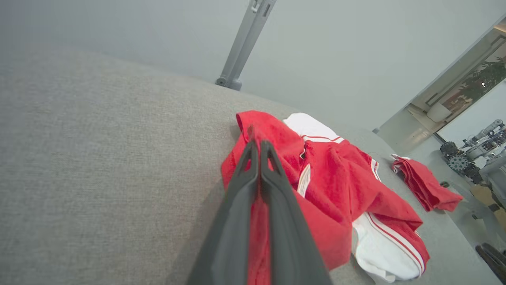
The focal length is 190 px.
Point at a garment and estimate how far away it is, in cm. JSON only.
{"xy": [435, 196], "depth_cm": 38.5}
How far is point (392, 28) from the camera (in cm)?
65.5
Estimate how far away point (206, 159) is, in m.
0.217
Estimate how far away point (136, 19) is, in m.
0.476
